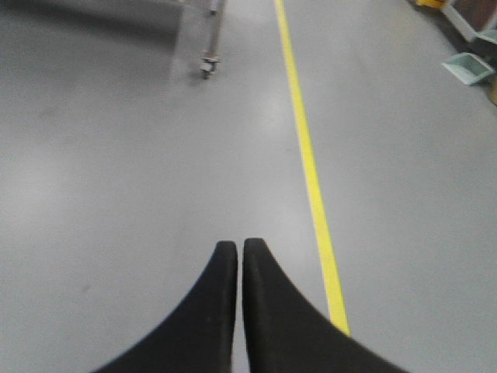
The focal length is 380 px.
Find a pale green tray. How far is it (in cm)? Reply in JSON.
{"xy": [468, 67], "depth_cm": 282.6}
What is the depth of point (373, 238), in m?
1.49
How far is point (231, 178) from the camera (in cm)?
152.2
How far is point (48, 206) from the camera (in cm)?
124.0
